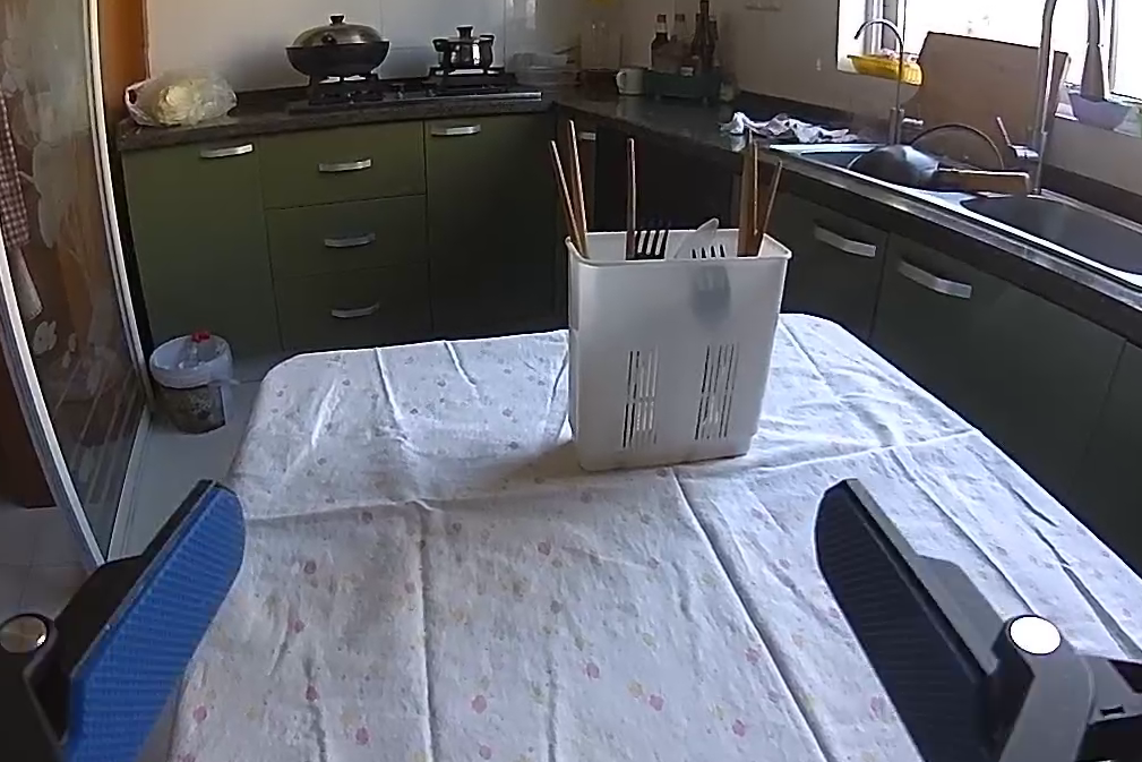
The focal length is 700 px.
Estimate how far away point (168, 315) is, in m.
1.863
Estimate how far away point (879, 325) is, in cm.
95.0
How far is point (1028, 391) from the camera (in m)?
0.694
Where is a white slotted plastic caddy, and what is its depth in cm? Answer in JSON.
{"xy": [669, 358], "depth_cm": 45.2}
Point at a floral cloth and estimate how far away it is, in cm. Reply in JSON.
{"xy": [543, 721], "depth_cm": 28.8}
